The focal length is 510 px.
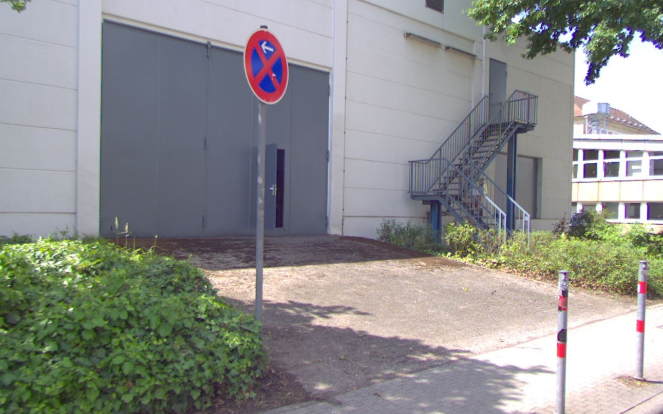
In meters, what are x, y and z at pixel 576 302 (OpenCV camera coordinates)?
(3.58, 1.35, 7.75)

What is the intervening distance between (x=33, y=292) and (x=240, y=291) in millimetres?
2955

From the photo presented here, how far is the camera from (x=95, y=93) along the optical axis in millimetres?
9497

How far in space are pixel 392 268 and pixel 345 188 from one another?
16.4 ft

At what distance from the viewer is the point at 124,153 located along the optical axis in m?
9.94

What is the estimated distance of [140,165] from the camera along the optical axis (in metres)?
10.2

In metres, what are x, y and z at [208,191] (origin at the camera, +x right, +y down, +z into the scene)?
(-2.75, -0.33, 11.21)

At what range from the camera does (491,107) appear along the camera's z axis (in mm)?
17533

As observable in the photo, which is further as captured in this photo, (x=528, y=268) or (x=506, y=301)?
(x=528, y=268)

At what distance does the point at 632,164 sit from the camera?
1274 inches

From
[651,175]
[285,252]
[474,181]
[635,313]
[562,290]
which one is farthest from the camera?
[651,175]

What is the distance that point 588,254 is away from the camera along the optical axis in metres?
9.10

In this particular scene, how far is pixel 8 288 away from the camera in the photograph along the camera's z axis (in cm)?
354

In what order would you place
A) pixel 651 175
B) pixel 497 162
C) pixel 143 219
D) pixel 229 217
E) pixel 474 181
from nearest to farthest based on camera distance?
1. pixel 143 219
2. pixel 229 217
3. pixel 474 181
4. pixel 497 162
5. pixel 651 175

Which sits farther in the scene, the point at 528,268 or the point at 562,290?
the point at 528,268

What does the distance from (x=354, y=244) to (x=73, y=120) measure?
6.15 metres

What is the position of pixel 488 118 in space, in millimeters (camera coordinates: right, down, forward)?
(5222, -2856, 17569)

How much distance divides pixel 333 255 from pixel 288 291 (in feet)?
9.81

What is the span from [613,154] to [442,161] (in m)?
27.8

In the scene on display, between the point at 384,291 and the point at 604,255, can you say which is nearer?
the point at 384,291

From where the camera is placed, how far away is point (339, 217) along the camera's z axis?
13519mm

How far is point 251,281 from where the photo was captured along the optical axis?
7.05m

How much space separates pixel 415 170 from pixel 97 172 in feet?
30.0
